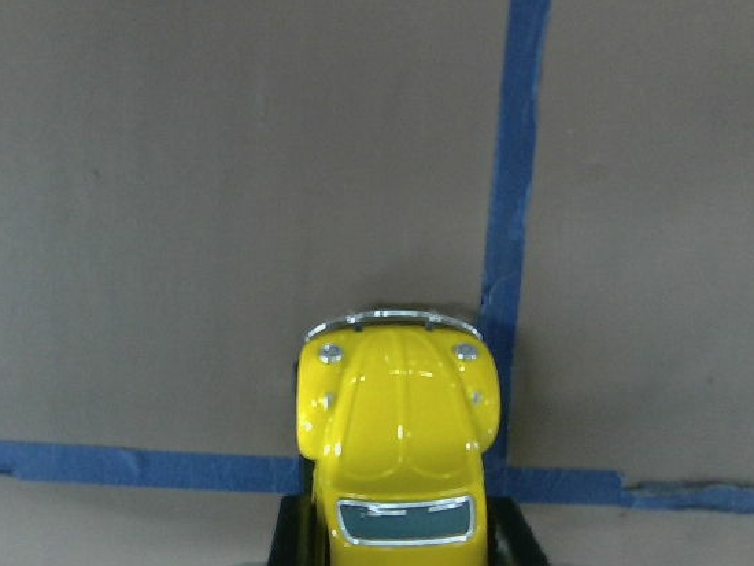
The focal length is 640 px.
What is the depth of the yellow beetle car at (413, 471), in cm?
14.1
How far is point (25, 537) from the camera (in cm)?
16.6
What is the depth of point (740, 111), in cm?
15.9
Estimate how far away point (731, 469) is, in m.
0.172
